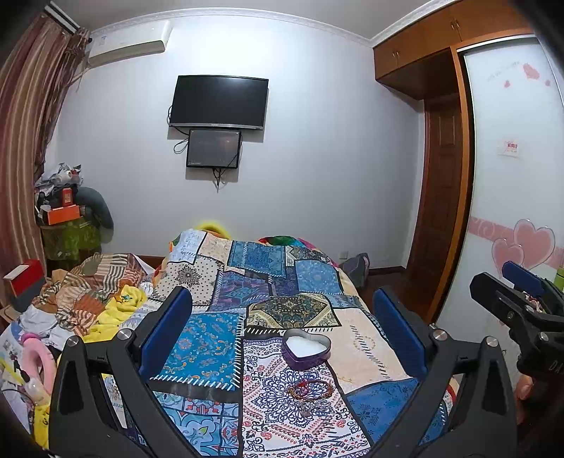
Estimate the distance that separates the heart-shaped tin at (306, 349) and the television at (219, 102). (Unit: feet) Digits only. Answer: 5.3
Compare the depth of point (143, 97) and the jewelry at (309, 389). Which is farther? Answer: point (143, 97)
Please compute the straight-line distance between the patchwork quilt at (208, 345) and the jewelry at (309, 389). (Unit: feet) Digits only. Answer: 0.8
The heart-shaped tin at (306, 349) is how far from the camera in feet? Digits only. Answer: 1.2
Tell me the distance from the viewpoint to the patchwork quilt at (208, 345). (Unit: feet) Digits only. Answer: 1.3
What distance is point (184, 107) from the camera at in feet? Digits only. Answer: 4.3
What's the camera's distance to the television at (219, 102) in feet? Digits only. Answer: 4.5
